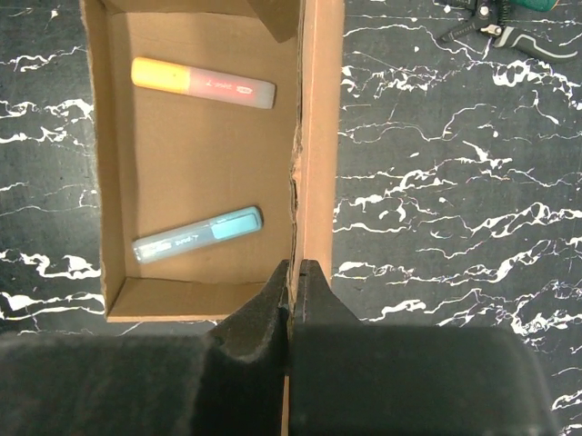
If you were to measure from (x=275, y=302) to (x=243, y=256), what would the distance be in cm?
29.9

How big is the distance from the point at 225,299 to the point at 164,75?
0.672ft

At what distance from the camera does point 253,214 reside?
377mm

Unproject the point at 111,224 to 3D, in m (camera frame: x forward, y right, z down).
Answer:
(0.359, -0.158, 0.006)

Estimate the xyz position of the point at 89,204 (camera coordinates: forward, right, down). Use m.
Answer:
(0.366, -0.180, -0.012)

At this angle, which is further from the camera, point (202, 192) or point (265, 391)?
point (202, 192)

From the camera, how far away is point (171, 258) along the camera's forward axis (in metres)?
0.384

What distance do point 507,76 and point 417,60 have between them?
0.104 m

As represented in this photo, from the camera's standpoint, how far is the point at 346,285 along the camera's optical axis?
1.375 feet

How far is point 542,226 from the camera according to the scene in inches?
17.33

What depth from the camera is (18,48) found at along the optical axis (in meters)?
0.334

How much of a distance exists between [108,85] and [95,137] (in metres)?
0.046

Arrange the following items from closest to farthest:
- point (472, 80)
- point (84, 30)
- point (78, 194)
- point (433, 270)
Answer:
1. point (84, 30)
2. point (78, 194)
3. point (472, 80)
4. point (433, 270)

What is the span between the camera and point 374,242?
16.27 inches

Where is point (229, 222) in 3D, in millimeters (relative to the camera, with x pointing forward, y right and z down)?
(375, -57, 5)

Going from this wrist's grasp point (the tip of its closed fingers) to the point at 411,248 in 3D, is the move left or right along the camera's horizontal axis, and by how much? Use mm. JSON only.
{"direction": "right", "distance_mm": 129}

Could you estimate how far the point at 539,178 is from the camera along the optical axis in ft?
1.399

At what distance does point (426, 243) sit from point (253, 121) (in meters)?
0.225

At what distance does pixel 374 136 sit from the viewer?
1.279 feet

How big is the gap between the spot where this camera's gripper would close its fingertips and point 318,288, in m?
0.040

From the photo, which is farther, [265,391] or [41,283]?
[41,283]

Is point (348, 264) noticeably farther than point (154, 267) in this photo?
Yes

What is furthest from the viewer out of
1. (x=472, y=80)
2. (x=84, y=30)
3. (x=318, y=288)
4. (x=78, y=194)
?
(x=472, y=80)

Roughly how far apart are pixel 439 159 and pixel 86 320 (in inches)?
15.18

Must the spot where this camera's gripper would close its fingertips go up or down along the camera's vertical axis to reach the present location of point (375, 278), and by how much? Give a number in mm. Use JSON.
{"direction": "down", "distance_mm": 47}

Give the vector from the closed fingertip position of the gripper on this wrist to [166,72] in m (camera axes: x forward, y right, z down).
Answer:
(0.189, -0.106, -0.141)

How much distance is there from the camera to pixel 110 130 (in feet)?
1.143
